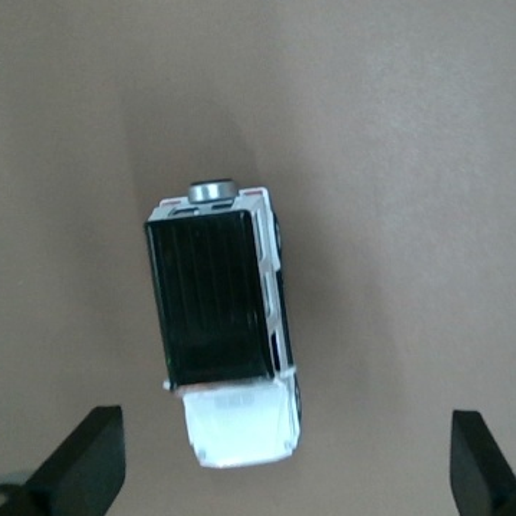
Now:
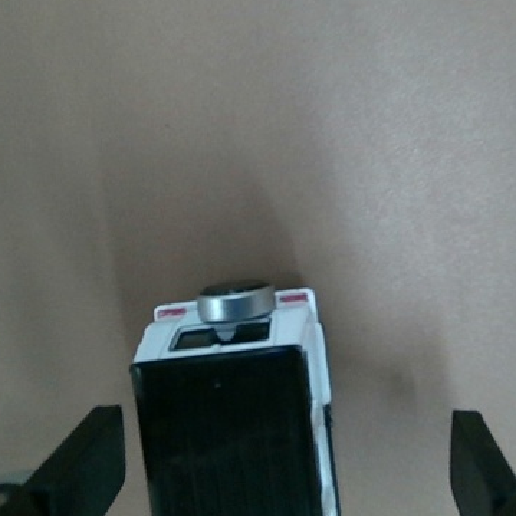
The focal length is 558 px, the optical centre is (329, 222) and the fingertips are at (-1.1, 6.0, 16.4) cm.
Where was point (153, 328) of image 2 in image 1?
[158, 208]
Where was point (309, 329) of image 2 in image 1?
[260, 207]
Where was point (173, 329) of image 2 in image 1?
[171, 207]
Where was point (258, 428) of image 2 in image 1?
[222, 260]
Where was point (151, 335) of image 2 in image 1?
[157, 211]
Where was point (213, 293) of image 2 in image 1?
[197, 184]
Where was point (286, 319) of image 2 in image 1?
[243, 201]
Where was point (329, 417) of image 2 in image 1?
[281, 280]
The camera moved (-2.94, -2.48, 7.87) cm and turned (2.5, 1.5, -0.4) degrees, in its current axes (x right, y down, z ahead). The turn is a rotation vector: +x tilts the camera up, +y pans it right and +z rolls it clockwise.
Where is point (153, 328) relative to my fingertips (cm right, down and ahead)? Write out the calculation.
Same point in image 1: (158, 208)
Lens distortion: small
Without the rotation = (158, 208) rotated by (-2.5, -1.5, 0.4) degrees = (142, 231)
Disparity in y = 231 - 328 = -97 px
Pixels from centre = 231 - 222 = 9 px
Depth = (focal length * move down - pixels from centre * move ahead) / disparity = (558 * (-2.48) - 9 * 7.87) / (-97) = (-1383.84 - 70.83) / (-97) = -1454.67 / (-97) = 15.0 cm
Right of the camera = (x - centre x) * depth / focal length = (153 - 329) * 15.0 / 558 = -4.7 cm
Down from the camera = (y - centre y) * depth / focal length = (328 - 222) * 15.0 / 558 = 2.8 cm
From the fingertips = (right, down, depth) - fingertips = (-4.7, 2.8, 15.0) - (-1.1, 6.0, 16.4) = (-3.6, -3.2, -1.4) cm
Is that point where the fingertips would close? no
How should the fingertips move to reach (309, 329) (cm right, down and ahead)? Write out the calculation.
Same point in image 1: (260, 207)
Lens distortion: small
Without the rotation = (260, 207) rotated by (-2.5, -1.5, 0.4) degrees = (245, 231)
Disparity in y = 231 - 329 = -98 px
Pixels from centre = 231 - 222 = 9 px
Depth = (focal length * move down - pixels from centre * move ahead) / disparity = (558 * (-2.48) - 9 * 7.87) / (-98) = (-1383.84 - 70.83) / (-98) = -1454.67 / (-98) = 14.8 cm
Right of the camera = (x - centre x) * depth / focal length = (309 - 329) * 14.8 / 558 = -0.5 cm
Down from the camera = (y - centre y) * depth / focal length = (329 - 222) * 14.8 / 558 = 2.8 cm
From the fingertips = (right, down, depth) - fingertips = (-0.5, 2.8, 14.8) - (-1.1, 6.0, 16.4) = (0.6, -3.2, -1.6) cm
Is that point where the fingertips would close? no
